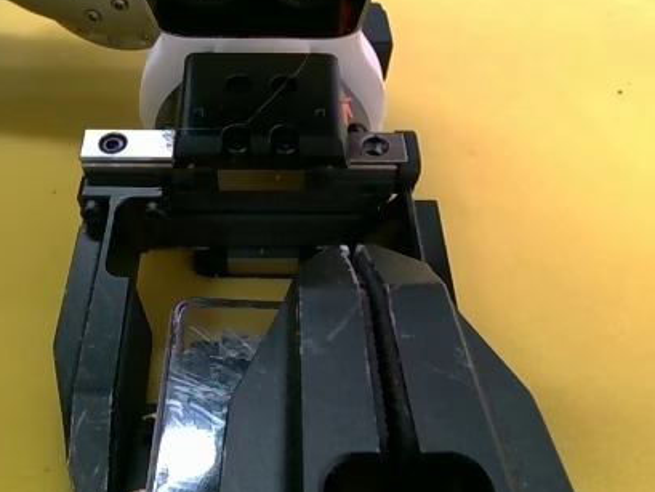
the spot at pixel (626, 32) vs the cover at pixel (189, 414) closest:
the cover at pixel (189, 414)
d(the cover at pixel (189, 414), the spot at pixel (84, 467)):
2.1 centimetres
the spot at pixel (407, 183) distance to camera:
14.1 centimetres
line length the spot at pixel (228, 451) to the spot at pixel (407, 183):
9.1 centimetres
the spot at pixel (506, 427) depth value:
6.5 centimetres
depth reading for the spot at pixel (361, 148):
13.8 centimetres
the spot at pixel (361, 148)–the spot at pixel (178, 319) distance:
5.4 centimetres
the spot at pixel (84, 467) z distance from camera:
10.4 centimetres
